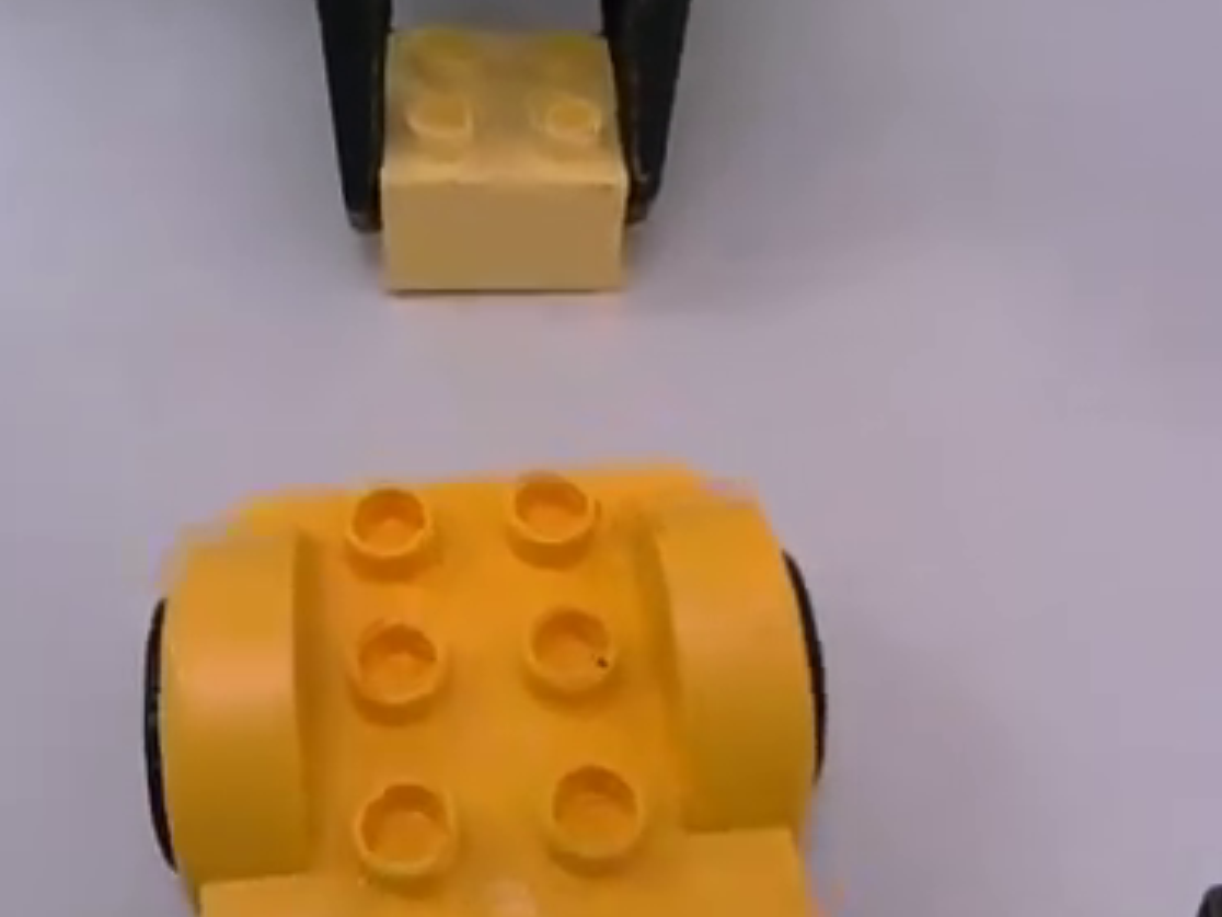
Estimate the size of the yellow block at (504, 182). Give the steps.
Real size ≈ 3.7 cm
Edge pixels: (504, 37), (504, 290)
Size in pixels = 290 − 37 = 253 px
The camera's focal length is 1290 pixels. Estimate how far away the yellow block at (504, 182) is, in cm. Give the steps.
Depth = focal length × real size ÷ size in pixels = 1290 × 3.7 ÷ 253 = 18.9 cm
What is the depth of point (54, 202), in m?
0.197
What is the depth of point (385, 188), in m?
0.168
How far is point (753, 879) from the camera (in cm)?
11.0
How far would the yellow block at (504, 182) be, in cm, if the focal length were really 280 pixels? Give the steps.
Depth = focal length × real size ÷ size in pixels = 280 × 3.7 ÷ 253 = 4.1 cm
